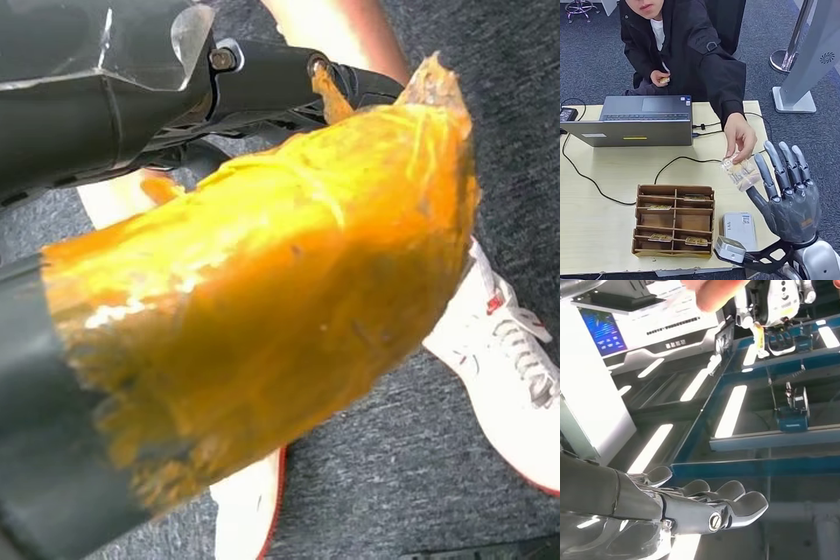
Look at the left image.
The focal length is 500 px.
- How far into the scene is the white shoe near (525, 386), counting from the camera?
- 45.0 centimeters.
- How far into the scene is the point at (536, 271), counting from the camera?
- 55.7 centimeters.
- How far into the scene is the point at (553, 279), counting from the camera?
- 54.5 centimeters.
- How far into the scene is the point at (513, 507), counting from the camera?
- 51.9 centimeters.
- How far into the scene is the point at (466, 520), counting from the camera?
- 54.1 centimeters.
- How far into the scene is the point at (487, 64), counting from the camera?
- 64.4 centimeters.
